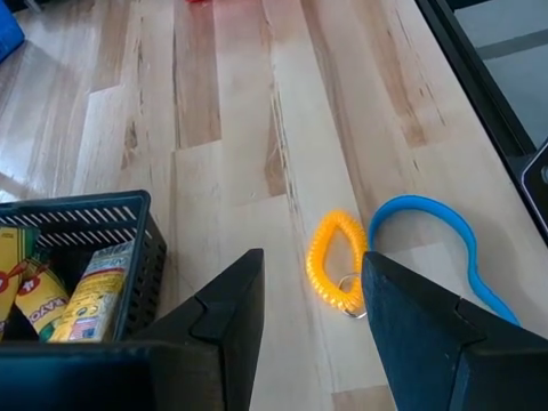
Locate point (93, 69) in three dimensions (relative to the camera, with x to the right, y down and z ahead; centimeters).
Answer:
(-18.7, -14.1, 38.3)

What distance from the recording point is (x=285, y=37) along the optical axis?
336mm

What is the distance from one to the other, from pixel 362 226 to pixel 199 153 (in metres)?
0.141

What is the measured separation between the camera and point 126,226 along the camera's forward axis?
0.784 ft

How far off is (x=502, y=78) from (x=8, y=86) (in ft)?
4.503

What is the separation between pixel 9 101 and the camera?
0.391 metres

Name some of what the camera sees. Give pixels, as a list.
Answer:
- orange coiled ring (336, 263)

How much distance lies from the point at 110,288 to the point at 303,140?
16.2cm

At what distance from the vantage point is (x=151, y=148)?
30.8cm

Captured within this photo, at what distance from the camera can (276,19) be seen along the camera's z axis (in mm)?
351

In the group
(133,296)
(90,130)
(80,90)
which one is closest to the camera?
(133,296)

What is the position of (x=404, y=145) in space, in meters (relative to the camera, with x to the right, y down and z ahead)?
(0.090, -0.041, 0.253)

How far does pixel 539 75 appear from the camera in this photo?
3.930ft

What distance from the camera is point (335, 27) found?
0.327 m

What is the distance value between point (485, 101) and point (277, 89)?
6.11 inches

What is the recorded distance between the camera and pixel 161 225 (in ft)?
0.882

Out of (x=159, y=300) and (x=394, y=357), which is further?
(x=159, y=300)

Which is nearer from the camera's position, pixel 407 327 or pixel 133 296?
pixel 407 327
